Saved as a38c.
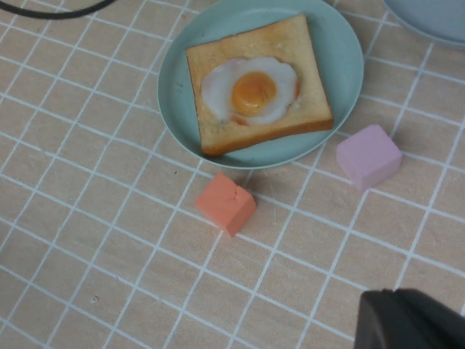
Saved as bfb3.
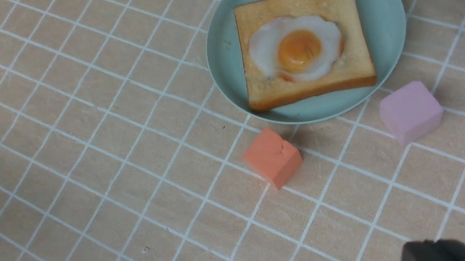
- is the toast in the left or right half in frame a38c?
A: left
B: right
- B
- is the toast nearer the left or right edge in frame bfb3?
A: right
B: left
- A
